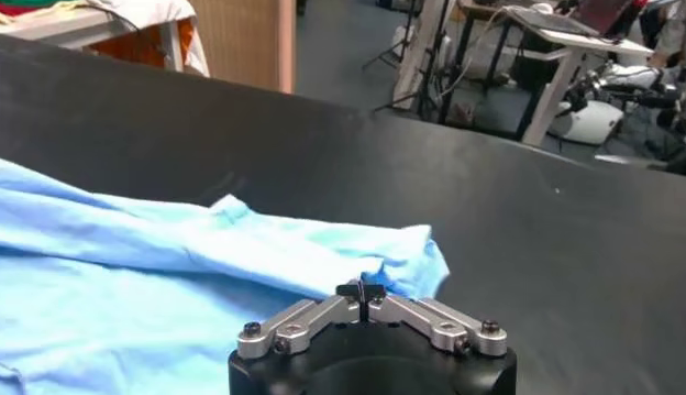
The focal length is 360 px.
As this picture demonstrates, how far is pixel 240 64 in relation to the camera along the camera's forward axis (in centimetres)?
187.2

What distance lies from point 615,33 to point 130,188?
62.32 inches

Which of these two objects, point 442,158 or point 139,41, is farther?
point 139,41

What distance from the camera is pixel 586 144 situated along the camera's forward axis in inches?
97.86

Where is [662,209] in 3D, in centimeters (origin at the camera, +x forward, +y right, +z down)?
(42.7, 38.0, 1.4)

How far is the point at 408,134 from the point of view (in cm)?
50.2

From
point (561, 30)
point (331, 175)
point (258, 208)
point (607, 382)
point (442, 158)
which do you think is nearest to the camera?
point (607, 382)

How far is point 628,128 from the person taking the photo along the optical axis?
2.812m

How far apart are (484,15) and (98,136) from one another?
1.929 meters

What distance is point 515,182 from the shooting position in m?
0.437

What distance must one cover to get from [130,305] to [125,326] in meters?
0.017

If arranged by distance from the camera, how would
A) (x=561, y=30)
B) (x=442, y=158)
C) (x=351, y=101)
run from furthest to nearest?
(x=351, y=101)
(x=561, y=30)
(x=442, y=158)

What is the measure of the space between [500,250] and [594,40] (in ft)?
4.280

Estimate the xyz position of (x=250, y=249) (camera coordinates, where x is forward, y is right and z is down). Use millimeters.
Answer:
(261, -67, 37)

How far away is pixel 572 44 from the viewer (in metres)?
1.220

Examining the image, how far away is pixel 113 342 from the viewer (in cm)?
22.7

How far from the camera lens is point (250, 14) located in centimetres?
175.2

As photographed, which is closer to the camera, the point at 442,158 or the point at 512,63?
the point at 442,158

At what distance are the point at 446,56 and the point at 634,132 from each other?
1.718 m

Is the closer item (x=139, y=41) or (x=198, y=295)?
(x=198, y=295)

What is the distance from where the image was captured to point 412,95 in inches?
89.86

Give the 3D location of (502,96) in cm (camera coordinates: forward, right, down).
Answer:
(313.2, 138.3, -87.4)

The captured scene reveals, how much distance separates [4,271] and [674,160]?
2.296 meters
